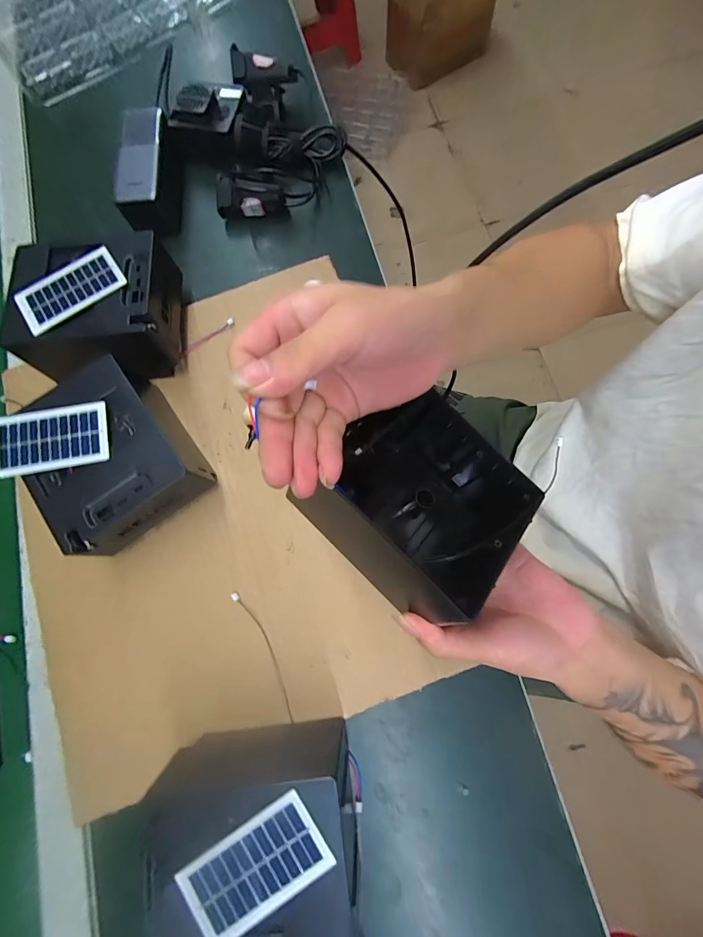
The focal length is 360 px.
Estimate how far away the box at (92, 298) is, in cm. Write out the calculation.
Edges: (4, 307), (184, 307)
Actual size ≈ 18.3 cm
Size in the image = 184 − 4 = 180 px
Distance = focal length × actual size / size in the image = 360 × 18.3 / 180 = 36.6 cm
